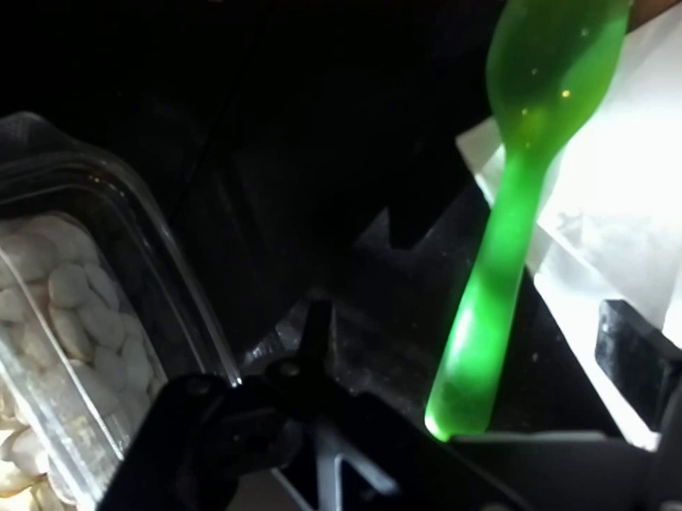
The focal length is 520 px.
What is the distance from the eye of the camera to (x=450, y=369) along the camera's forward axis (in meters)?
0.170

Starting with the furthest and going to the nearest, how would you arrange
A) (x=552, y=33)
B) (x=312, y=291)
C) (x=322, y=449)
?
(x=312, y=291), (x=552, y=33), (x=322, y=449)

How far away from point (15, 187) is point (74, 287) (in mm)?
41

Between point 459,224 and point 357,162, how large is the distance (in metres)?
0.036

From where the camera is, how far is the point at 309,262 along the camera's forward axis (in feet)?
0.554

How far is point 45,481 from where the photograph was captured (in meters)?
0.147

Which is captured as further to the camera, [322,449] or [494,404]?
[494,404]

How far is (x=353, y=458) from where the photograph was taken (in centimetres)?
8.7

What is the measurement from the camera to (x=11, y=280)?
0.444 ft

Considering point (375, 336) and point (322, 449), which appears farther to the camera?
point (375, 336)

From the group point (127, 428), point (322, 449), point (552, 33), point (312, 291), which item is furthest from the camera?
point (312, 291)

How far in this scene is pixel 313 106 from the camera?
15.0 centimetres

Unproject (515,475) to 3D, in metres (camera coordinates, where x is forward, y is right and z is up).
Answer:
(0.083, 0.028, -0.036)

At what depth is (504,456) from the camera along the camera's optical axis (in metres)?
0.089

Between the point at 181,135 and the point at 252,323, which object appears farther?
the point at 252,323

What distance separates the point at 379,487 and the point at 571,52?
10.8 cm

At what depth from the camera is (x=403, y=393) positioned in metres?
0.183

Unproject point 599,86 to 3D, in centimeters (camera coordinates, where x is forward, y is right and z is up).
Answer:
(12.8, 6.5, 4.3)

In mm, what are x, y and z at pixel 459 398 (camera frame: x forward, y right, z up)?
(171, 40, -48)

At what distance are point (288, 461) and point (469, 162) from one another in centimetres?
9.5

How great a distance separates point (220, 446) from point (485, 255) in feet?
0.298

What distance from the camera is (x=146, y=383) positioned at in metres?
0.171

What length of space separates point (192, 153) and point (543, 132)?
10.1cm
